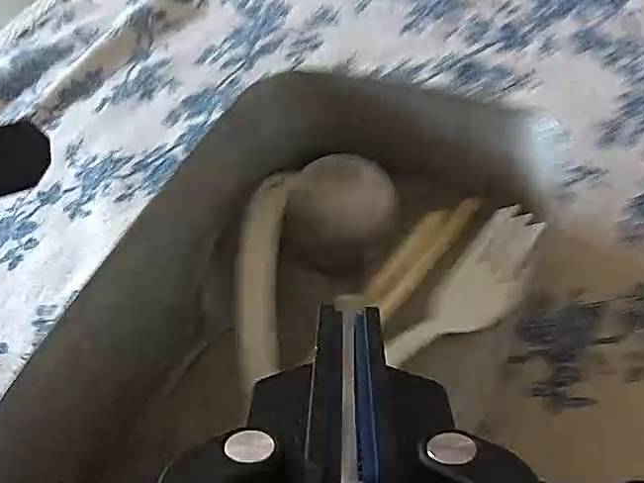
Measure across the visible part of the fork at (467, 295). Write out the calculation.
Actual size ≈ 2.5 cm
Edges: (444, 276), (498, 321)
Size in pixels = √((498 − 444)² + (321 − 276)²) = 70 px
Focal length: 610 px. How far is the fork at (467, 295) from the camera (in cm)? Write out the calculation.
Depth = focal length × actual size ÷ size in pixels = 610 × 2.5 ÷ 70 = 21.8 cm
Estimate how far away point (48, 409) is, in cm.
16.7
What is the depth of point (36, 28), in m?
0.443
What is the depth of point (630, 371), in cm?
18.0
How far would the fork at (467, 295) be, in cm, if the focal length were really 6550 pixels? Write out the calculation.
Depth = focal length × actual size ÷ size in pixels = 6550 × 2.5 ÷ 70 = 233.9 cm
